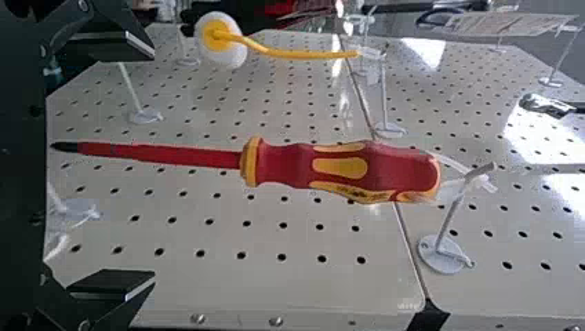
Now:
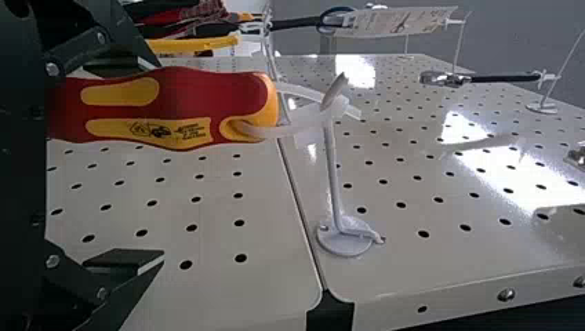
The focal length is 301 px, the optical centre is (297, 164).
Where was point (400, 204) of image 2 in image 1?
[487, 233]
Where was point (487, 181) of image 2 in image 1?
[572, 222]
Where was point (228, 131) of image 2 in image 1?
[401, 197]
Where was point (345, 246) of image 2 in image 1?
[442, 264]
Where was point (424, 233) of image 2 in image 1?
[507, 265]
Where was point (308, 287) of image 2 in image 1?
[413, 293]
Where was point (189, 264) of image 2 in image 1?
[324, 258]
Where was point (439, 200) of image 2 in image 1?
[523, 235]
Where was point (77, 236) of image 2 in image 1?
[238, 220]
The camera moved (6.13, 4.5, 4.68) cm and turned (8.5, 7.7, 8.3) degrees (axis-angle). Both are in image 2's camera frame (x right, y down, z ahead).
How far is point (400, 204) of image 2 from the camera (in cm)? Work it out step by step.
Same point in image 1: (487, 233)
Lens distortion: small
With the camera's turn undone = (487, 233) rotated by (-8.5, -7.7, -8.3) degrees = (451, 250)
Parallax in x = 451 − 400 = 51 px
Pixels from centre = 451 − 297 = 154 px
Depth = (focal length × move right − pixels from centre × move ahead) ÷ parallax = (301 × 6.13 − 154 × 4.68) ÷ 51 = (1845.13 − 720.72) ÷ 51 = 1124.41 ÷ 51 = 22.0 cm
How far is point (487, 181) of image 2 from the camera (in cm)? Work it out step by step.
Same point in image 1: (572, 222)
Lens distortion: small
With the camera's turn undone = (572, 222) rotated by (-8.5, -7.7, -8.3) degrees = (520, 226)
Parallax in y = 226 − 181 = 45 px
Pixels from centre = 226 − 164 = 62 px
Depth = (focal length × move down − pixels from centre × move ahead) ÷ parallax = (301 × 4.5 − 62 × 4.68) ÷ 45 = (1354.5 − 290.16) ÷ 45 = 1064.34 ÷ 45 = 23.7 cm
